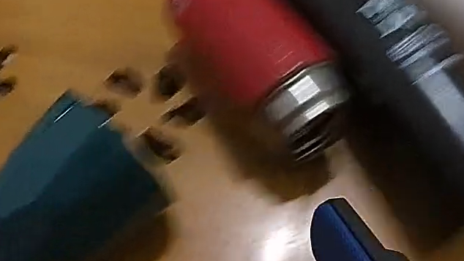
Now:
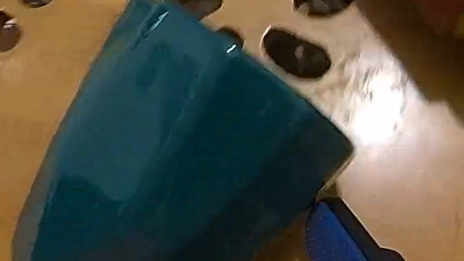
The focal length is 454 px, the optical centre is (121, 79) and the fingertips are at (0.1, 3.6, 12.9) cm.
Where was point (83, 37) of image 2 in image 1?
[23, 122]
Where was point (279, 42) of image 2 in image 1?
[153, 136]
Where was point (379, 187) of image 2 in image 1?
[197, 227]
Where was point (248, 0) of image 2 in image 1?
[138, 109]
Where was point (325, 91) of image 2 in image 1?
[176, 166]
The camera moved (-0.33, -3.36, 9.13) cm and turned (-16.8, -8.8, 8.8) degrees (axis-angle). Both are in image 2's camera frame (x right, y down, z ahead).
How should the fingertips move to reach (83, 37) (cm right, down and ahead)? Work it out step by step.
Same point in image 1: (23, 122)
Lens distortion: small
Without the rotation = (23, 122) rotated by (16.8, 8.8, -8.8) degrees = (91, -3)
Parallax in y = -3 − 37 = -40 px
Pixels from centre = -3 − 79 = -82 px
Depth = (focal length × move down − pixels from centre × move ahead) ÷ parallax = (454 × (-3.36) − (-82) × 9.13) ÷ (-40) = (-1525.44 − (-748.66)) ÷ (-40) = -776.78 ÷ (-40) = 19.4 cm
Right of the camera = (x − centre x) × depth ÷ focal length = (83 − 121) × 19.4 ÷ 454 = -1.6 cm
Down from the camera = (y − centre y) × depth ÷ focal length = (37 − 79) × 19.4 ÷ 454 = -1.8 cm
Offset = (right, down, depth) − fingertips = (-1.6, -1.8, 19.4) − (0.1, 3.6, 12.9) = (-1.7, -5.4, 6.5) cm
Would the fingertips close on that exact spot? no
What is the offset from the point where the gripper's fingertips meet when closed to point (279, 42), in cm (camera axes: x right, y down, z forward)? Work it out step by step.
Same point in image 1: (153, 136)
Lens distortion: too large to triangulate
Depth by eye ≈ 16.0 cm
Right of the camera ≈ 5.8 cm
Down from the camera ≈ -1.4 cm
Offset = (right, down, depth) − fingertips = (5.8, -1.4, 16.0) − (0.1, 3.6, 12.9) = (5.7, -5.0, 3.1) cm
Would the fingertips close on that exact spot? no
